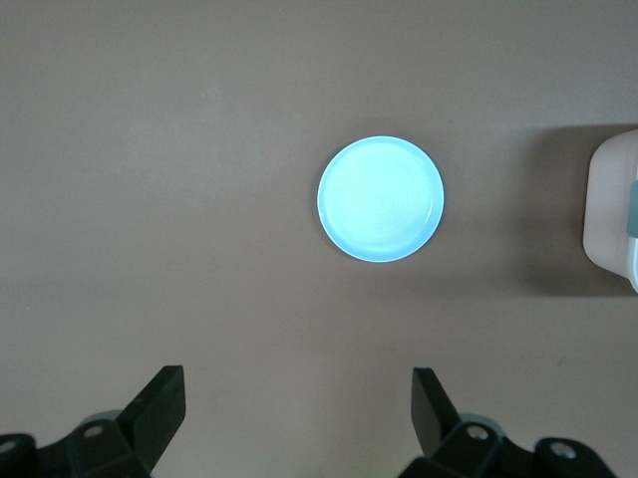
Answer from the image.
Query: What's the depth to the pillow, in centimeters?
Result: pillow not visible
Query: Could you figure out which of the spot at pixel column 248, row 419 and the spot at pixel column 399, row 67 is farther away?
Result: the spot at pixel column 248, row 419
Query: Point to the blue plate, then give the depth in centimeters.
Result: column 381, row 198, 58.1 cm
